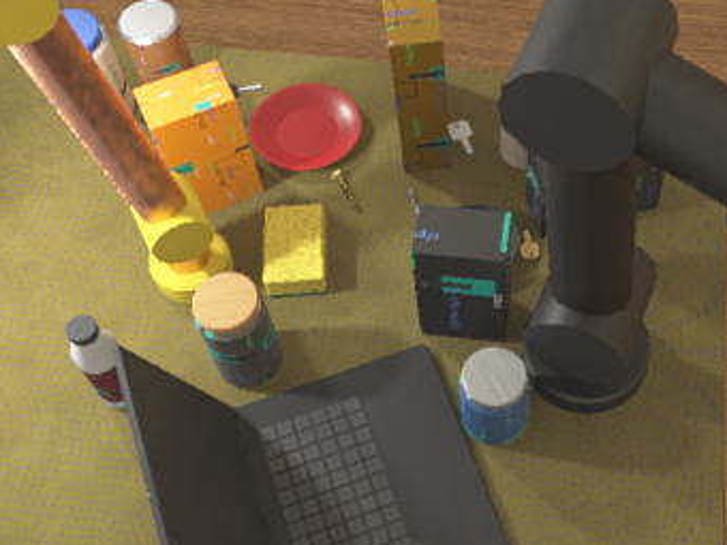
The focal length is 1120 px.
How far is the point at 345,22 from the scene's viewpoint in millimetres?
2848

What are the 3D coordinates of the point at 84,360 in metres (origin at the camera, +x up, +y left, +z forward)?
(-0.090, 0.280, 1.183)

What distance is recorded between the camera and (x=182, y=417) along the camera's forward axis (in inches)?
43.93

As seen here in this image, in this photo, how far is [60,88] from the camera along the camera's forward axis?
3.367ft

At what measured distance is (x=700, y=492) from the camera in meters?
1.14

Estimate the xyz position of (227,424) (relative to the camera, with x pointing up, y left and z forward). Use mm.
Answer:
(-160, 141, 1205)

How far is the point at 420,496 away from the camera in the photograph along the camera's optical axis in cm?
116.5

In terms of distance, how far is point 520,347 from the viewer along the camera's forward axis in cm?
125.8

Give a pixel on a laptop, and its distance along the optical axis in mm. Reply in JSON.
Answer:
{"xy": [321, 531], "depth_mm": 1158}

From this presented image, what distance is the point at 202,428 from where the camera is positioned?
3.748ft

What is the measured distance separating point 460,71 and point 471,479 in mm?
577

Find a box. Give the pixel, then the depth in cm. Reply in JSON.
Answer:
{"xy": [202, 135], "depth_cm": 128.7}

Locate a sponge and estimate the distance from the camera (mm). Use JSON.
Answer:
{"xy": [296, 251], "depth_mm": 1313}

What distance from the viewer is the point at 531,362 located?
1.21m
